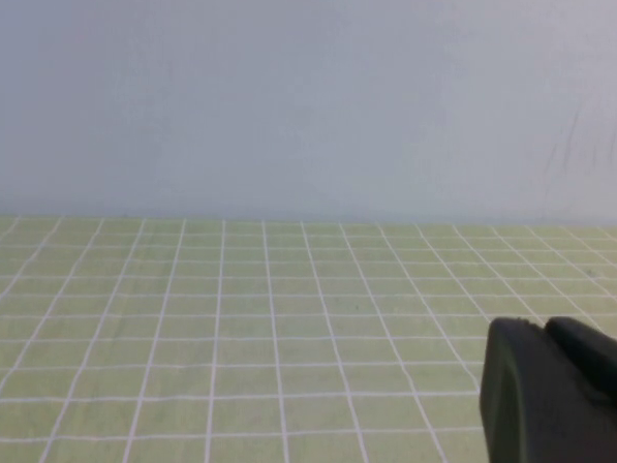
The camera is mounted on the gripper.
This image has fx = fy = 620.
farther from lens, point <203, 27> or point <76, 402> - point <203, 27>
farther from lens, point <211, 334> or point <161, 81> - point <161, 81>
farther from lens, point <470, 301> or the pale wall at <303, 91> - the pale wall at <303, 91>
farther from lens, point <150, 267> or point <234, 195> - point <234, 195>
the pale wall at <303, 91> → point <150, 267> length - 27.1 cm
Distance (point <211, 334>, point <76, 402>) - 12.8 cm
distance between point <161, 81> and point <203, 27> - 7.7 cm
